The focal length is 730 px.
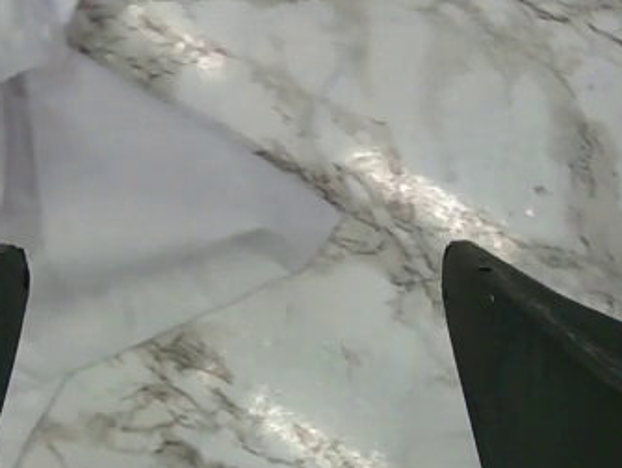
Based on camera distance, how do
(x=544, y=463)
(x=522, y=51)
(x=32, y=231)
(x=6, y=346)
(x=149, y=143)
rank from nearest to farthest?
(x=544, y=463) < (x=6, y=346) < (x=32, y=231) < (x=149, y=143) < (x=522, y=51)

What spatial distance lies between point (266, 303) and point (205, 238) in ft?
0.224

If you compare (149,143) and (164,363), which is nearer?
(149,143)

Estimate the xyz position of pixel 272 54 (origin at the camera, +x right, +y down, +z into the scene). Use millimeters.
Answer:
(-22, -99, 395)

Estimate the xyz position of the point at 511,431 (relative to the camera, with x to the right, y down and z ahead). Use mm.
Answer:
(30, 29, 115)

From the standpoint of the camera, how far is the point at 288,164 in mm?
401

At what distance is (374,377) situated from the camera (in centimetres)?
41.3

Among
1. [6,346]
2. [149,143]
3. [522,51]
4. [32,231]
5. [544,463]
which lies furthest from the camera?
[522,51]

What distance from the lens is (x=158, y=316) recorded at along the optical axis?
1.323 ft

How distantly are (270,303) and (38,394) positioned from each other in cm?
14.1

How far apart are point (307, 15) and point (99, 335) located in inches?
8.28

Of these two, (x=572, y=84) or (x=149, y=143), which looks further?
(x=572, y=84)

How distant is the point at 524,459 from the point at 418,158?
302mm

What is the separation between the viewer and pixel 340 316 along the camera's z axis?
1.345 feet

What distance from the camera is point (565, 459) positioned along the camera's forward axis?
95mm

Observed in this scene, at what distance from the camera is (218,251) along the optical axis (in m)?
0.395

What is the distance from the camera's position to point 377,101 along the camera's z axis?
398 mm

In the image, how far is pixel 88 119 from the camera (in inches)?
14.56

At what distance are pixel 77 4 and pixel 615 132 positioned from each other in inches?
11.97

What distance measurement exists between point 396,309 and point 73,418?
0.192 metres

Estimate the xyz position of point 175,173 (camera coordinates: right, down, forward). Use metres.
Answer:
(-0.069, -0.031, 0.366)

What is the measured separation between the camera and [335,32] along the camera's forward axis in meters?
0.394

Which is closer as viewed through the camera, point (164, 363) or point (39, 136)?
point (39, 136)
